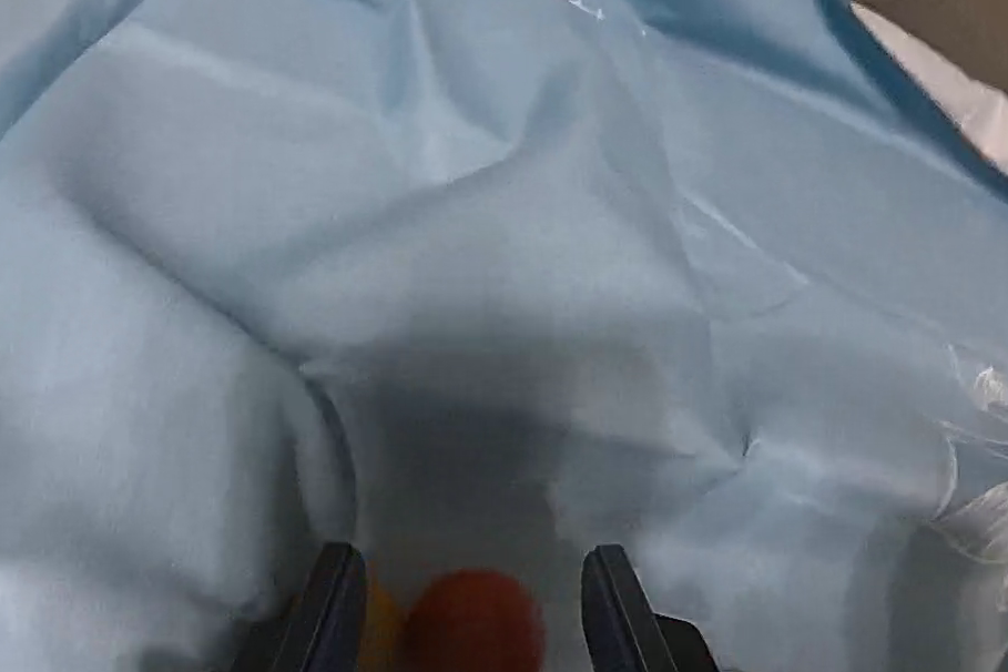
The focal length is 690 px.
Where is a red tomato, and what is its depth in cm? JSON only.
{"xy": [475, 654], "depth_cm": 12.5}
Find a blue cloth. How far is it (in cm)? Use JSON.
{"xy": [484, 205], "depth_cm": 18.3}
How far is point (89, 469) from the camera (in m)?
0.120
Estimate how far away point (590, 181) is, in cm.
19.2
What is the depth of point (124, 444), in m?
0.122
